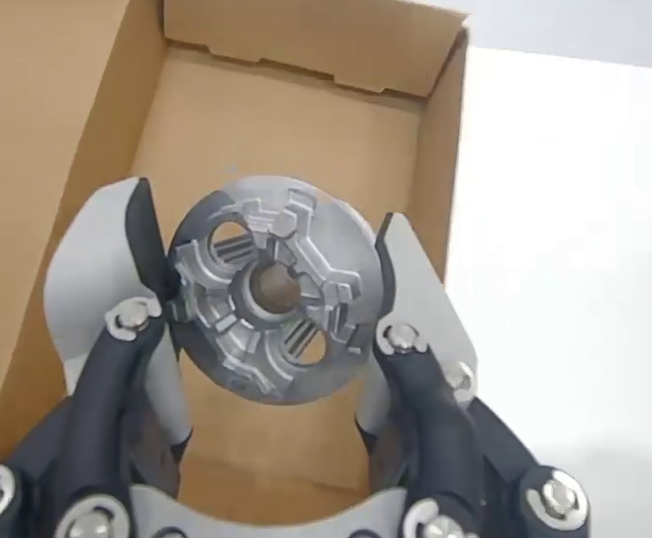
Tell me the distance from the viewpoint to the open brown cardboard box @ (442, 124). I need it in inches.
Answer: 13.0 in
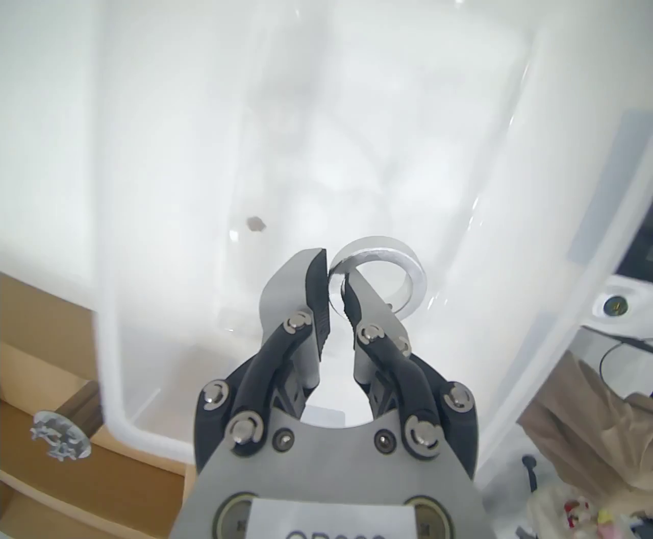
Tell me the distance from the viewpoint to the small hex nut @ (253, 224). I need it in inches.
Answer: 7.0 in
